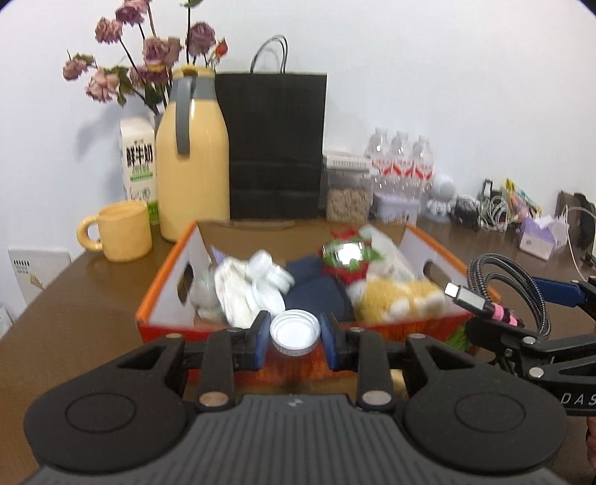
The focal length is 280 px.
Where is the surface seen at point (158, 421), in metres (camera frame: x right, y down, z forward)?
(-0.030, 0.037, 0.047)

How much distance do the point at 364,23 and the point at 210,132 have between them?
52.3cm

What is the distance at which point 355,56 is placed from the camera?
58.1 centimetres

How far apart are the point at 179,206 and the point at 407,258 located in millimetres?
389

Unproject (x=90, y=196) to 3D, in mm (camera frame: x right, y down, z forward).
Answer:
(-628, -162, 667)

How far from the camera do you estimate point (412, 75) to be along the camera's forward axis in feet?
1.985

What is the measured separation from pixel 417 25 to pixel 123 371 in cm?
90.3

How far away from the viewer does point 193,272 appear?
1.059ft

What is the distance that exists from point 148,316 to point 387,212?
0.556m

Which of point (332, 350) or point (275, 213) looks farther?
point (275, 213)

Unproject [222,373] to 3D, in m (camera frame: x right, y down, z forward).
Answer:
(-0.021, 0.035, 0.072)

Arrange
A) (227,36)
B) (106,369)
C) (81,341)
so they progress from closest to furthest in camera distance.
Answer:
(106,369)
(81,341)
(227,36)

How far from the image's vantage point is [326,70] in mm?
597

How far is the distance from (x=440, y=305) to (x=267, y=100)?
19.98 inches

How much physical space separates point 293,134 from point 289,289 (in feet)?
1.276

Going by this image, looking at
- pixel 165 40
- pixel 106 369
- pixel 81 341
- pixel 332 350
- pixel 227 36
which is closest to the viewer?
pixel 106 369

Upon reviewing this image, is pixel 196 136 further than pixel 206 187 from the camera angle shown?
No

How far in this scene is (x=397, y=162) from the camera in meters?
0.661

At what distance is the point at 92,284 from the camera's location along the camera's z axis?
33.3 centimetres

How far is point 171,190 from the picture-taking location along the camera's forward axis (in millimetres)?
441

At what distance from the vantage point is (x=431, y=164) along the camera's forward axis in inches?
26.23

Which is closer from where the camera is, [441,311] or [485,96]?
[441,311]

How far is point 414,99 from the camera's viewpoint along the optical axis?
635 mm
